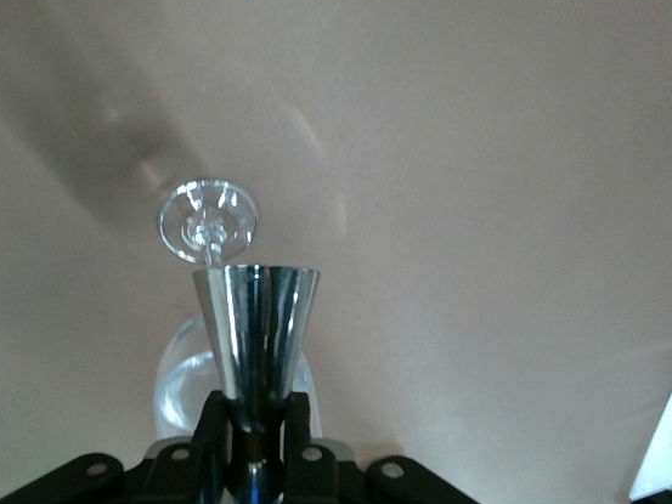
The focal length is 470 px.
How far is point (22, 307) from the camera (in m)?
0.347
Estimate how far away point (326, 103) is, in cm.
29.4
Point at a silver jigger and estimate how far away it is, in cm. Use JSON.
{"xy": [254, 304], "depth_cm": 13.1}
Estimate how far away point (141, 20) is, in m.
0.242
